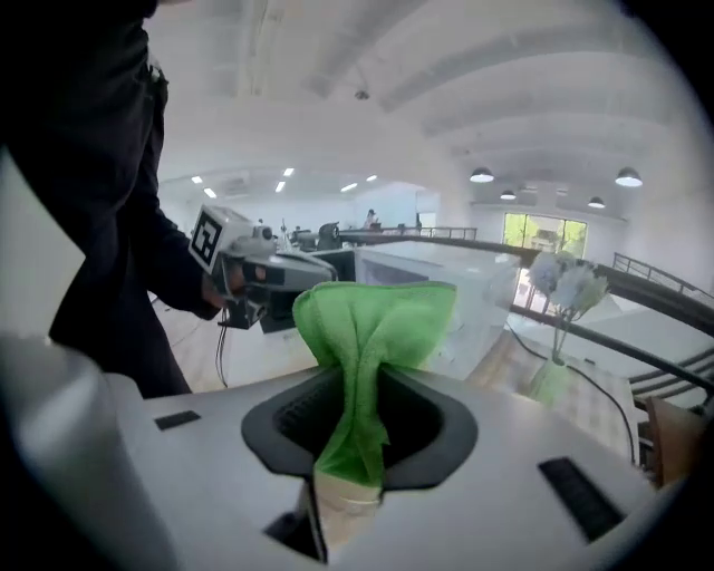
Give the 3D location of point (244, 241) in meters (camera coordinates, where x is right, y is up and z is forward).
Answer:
(-0.137, 0.049, 0.175)

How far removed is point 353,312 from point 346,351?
2.6cm

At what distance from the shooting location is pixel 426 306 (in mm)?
111

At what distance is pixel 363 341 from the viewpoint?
10.7cm

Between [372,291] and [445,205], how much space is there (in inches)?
209.80

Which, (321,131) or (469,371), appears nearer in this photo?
(469,371)

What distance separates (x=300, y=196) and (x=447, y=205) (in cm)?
402.0

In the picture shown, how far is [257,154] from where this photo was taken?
6.589ft

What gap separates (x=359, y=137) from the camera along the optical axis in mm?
2552

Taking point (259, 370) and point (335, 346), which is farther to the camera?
point (259, 370)

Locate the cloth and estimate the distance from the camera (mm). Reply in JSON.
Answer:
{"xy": [375, 336], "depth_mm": 106}

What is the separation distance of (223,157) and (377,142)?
8.935 ft

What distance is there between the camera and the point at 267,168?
221.7 cm

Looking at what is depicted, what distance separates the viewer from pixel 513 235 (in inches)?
183.72

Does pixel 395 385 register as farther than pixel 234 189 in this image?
No

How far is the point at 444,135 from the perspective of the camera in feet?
9.64

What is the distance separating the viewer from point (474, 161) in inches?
138.33

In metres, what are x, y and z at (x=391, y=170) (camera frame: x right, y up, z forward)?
(0.647, 2.368, 3.125)
